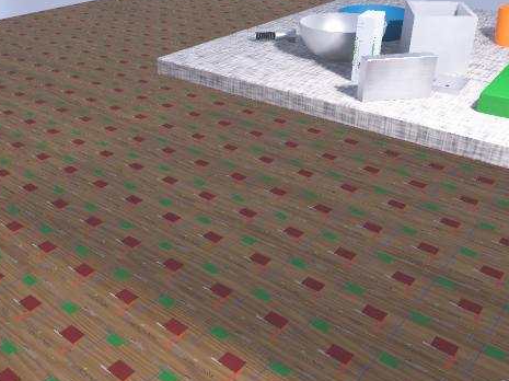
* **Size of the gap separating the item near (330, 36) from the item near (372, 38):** 24 mm
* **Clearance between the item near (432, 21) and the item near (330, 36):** 32 mm
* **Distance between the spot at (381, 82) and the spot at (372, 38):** 82 mm
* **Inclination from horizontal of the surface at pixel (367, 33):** 89°
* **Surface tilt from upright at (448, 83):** 88°
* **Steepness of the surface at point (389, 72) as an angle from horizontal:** 90°
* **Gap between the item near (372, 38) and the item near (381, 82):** 48 mm
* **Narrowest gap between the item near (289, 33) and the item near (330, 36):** 47 mm
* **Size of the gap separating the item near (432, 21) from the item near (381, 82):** 94 mm
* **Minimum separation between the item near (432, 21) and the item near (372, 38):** 55 mm
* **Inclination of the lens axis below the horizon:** 30°
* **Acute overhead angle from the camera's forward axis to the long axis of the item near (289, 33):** 86°
